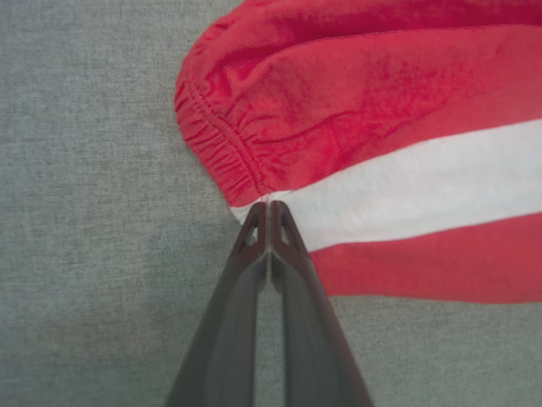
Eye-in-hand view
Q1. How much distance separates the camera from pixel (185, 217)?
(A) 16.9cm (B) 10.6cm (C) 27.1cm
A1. (B) 10.6cm

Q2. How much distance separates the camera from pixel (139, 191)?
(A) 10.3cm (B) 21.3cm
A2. (A) 10.3cm

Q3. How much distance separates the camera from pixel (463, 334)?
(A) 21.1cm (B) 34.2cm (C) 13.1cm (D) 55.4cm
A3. (C) 13.1cm

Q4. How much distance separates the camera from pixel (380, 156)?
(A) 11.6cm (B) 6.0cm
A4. (A) 11.6cm

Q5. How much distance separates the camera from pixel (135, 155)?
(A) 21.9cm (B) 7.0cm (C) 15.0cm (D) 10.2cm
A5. (D) 10.2cm

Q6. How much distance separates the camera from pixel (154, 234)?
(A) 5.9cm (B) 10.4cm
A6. (B) 10.4cm

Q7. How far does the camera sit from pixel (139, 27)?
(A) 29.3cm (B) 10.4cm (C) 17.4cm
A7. (B) 10.4cm

